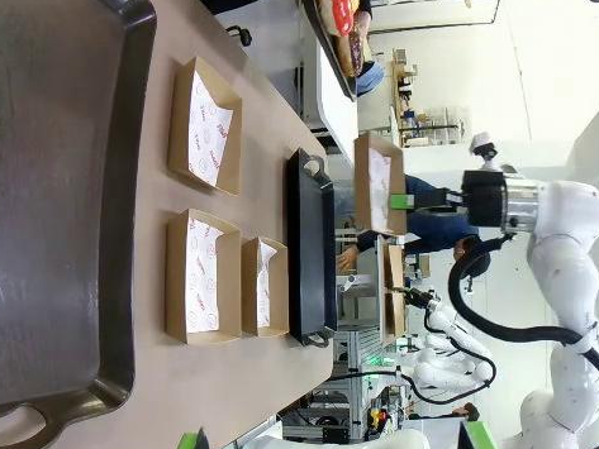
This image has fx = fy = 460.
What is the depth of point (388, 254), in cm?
265.4
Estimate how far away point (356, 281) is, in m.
2.685
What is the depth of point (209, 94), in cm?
55.5
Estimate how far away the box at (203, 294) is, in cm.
55.6
